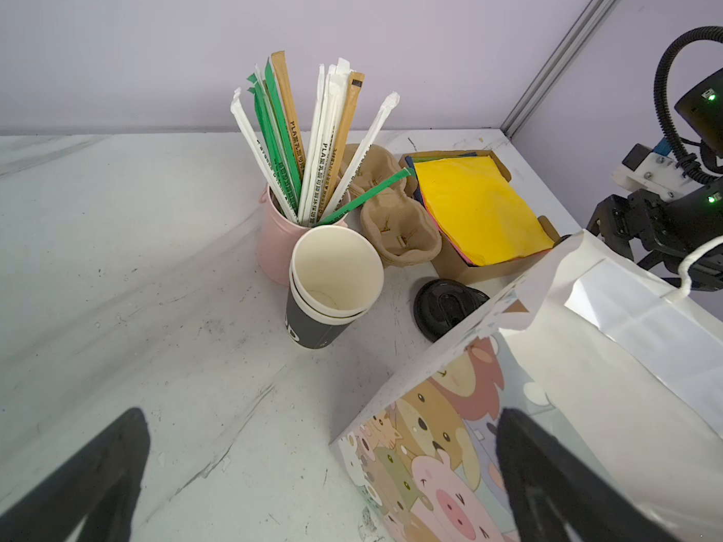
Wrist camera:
lateral/vertical alignment correction for the cartoon-print paper bag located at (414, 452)
right: 5.3 centimeters, then down: 12.5 centimeters
Should you shift left or right to be lined up with the black lid?
right
How much does the wrist need to advance for the fingertips to be even with the cartoon-print paper bag?
7.3 centimeters
How far must the jaws travel forward to reach the level of the black lid?
30.4 centimeters
